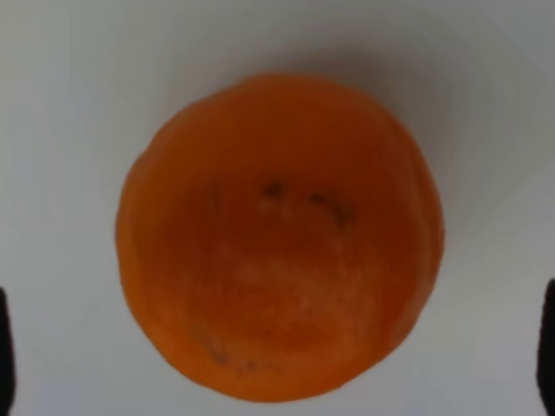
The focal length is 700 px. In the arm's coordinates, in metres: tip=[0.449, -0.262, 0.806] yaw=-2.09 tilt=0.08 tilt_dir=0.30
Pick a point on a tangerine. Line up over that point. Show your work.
Tangerine: pixel (280, 235)
Going straight down, the gripper lands at: (281, 243)
Error right in the picture ≈ 0.000 m
Error up in the picture ≈ 0.001 m
Picture right, in the arm's axes = (cos(yaw), sin(yaw)) = (cos(-2.09), sin(-2.09)) = (-0.496, -0.868)
Picture up, in the arm's axes = (-sin(yaw), cos(yaw)) = (0.868, -0.496)
Move = error right × picture right + error up × picture up = 0.000 × (-0.496, -0.868) + 0.001 × (0.868, -0.496) = (0.001, 0.000) m
New position = tip + move = (0.449, -0.262) + (0.001, 0.000) = (0.450, -0.262) m
Length of the move = √(0.001² + 0.000²) = 0.001 m
Lined up before moving (within 0.02 m)? 0.001 < 0.02, so yes
